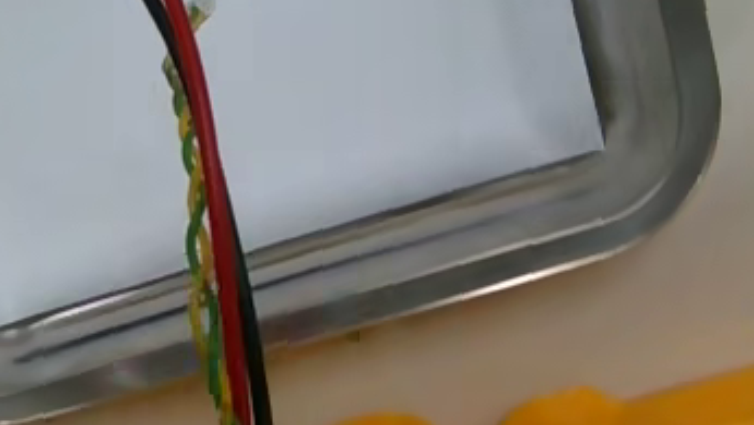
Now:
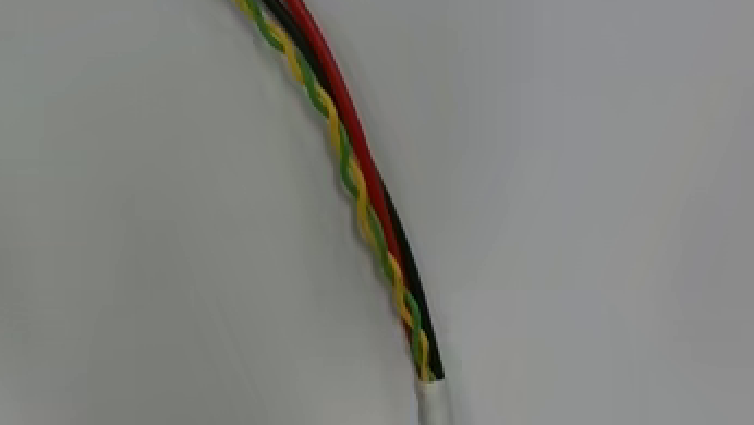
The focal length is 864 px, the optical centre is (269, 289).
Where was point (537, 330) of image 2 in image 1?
out of view
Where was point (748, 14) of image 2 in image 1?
out of view
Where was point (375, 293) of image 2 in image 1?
out of view
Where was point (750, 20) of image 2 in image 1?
out of view
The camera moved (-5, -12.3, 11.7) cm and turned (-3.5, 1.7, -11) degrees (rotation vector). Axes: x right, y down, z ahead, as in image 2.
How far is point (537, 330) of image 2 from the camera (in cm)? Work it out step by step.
Same point in image 1: out of view, so can't triangulate
Estimated depth ≈ 13.1 cm
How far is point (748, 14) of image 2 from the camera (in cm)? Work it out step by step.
Same point in image 1: out of view, so can't triangulate
Estimated depth ≈ 11.5 cm
